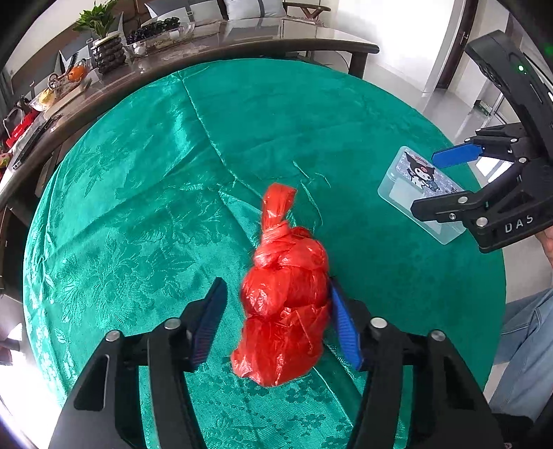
Query: How far into the scene is the spot at column 213, row 257, counting from the camera? In mm, please. Reply in plain English.
Result: About 144mm from the camera.
Query: How far is the spot at column 323, row 150 from where the picture was taken? In mm, please. Reply in plain English.
Result: 204mm, roughly.
Query: Report the depth value at the spot at column 120, row 257. In mm, please. Reply in plain English.
Result: 139mm or so.
Query: depth of the spot at column 287, row 243
In mm, please. Reply in plain English.
Result: The camera is 113mm from the spot at column 287, row 243.
